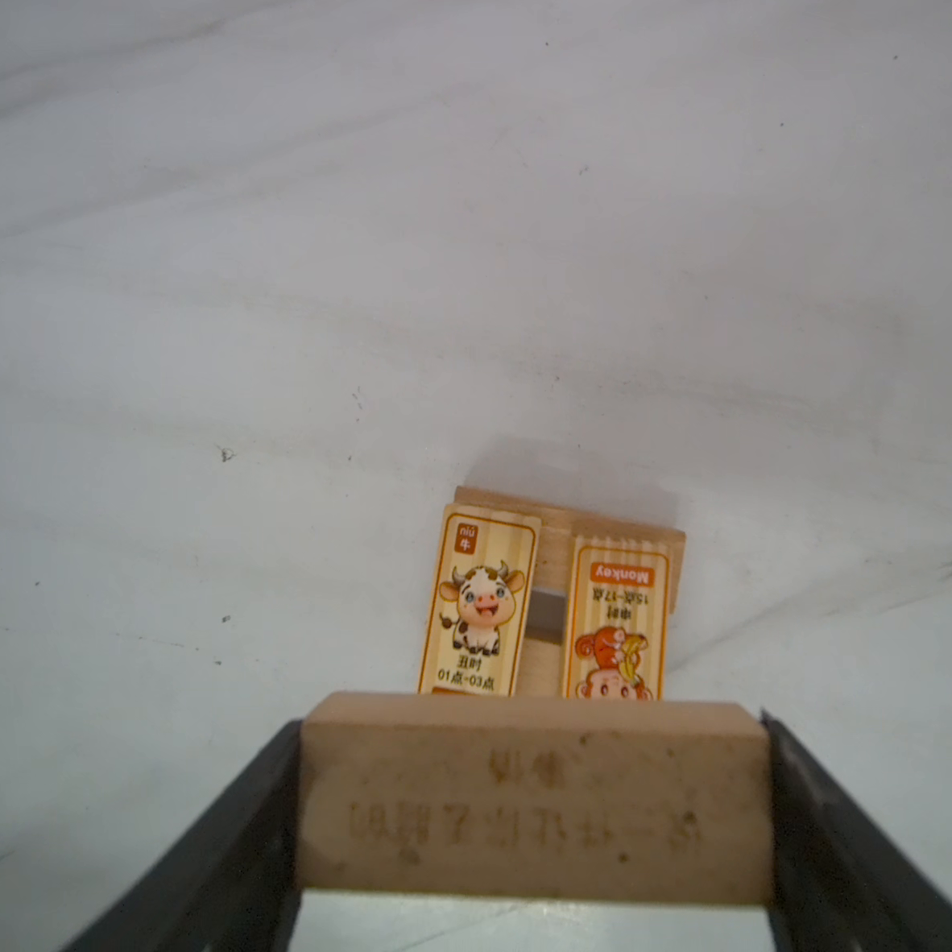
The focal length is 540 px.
**Question:** Give me the longest visible dimension of the wood block at (527, 796). Report lengths in metres. Round it.
**Answer:** 0.07 m

